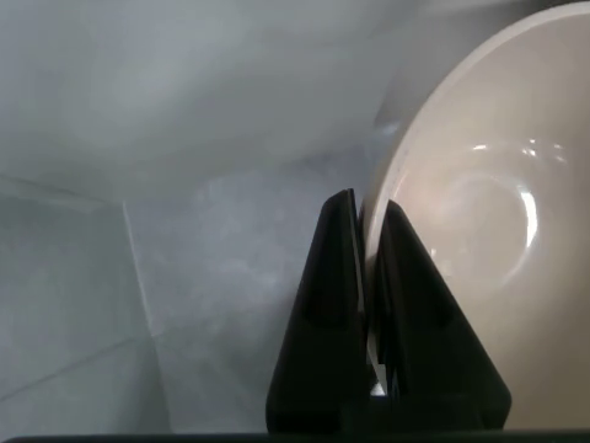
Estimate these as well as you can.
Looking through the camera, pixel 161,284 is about 73.7 centimeters away.
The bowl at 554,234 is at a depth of 16.5 centimeters.
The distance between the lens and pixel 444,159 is 15.3 centimeters.
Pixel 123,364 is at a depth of 63.2 centimeters.
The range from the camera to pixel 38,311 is 50.5 centimeters.
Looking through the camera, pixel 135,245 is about 74.3 centimeters away.
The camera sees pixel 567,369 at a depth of 14.3 centimeters.
